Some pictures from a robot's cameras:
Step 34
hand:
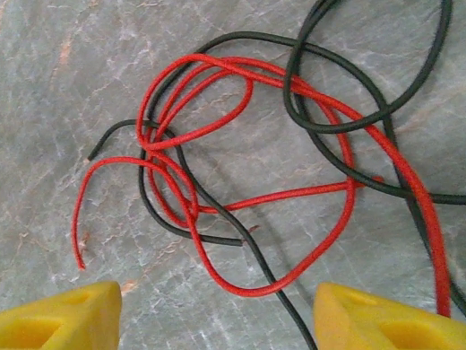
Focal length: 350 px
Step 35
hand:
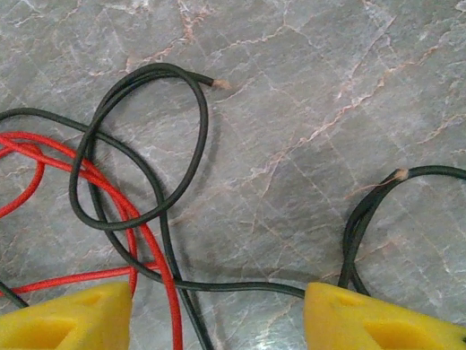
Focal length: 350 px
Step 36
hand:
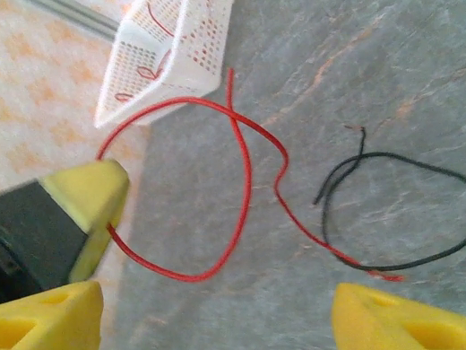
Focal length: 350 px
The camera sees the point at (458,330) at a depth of 70 millimeters.
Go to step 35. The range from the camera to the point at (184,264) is 145 millimeters.
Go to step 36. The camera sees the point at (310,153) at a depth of 362 millimeters.
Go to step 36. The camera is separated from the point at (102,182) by 172 millimeters.
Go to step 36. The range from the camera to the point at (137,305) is 582 millimeters.
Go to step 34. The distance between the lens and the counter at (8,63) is 286 millimeters.
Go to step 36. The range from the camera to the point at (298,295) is 330 millimeters.
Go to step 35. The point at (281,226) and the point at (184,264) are 43 millimeters apart.
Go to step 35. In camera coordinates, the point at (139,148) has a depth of 149 millimeters.
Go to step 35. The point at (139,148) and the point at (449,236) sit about 124 millimeters from each other.
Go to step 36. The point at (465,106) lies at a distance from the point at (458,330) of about 236 millimeters.
